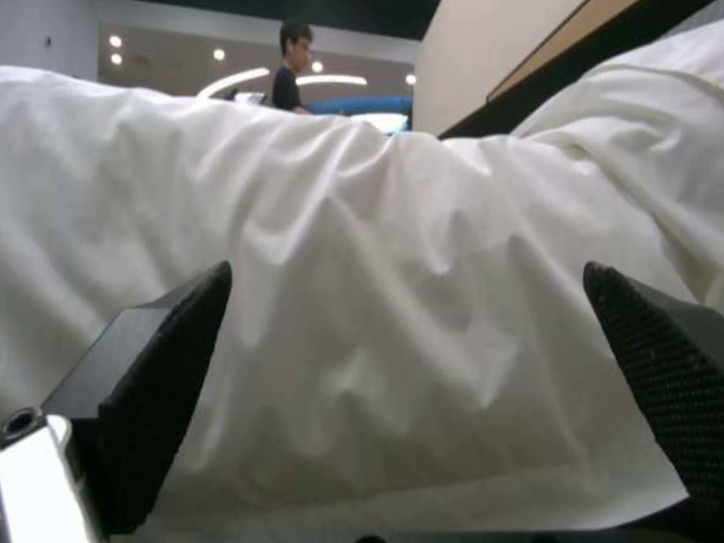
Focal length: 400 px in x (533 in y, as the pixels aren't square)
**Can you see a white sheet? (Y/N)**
Y

